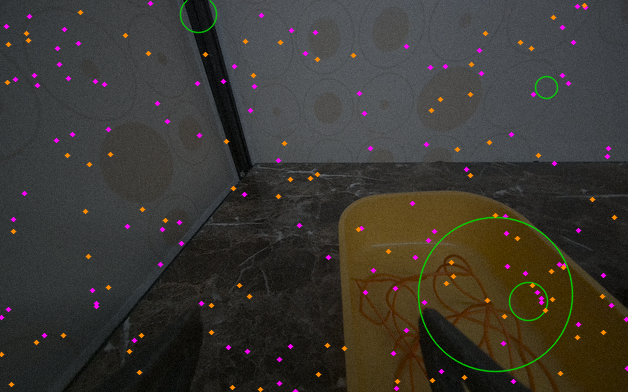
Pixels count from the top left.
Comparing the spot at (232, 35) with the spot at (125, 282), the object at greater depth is the spot at (232, 35).
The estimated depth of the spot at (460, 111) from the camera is 0.41 metres.
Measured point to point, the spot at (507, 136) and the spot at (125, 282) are 0.66 metres apart.
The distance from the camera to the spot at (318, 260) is 0.26 metres.
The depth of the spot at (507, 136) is 0.41 metres.
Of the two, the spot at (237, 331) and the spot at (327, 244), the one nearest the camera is the spot at (237, 331).
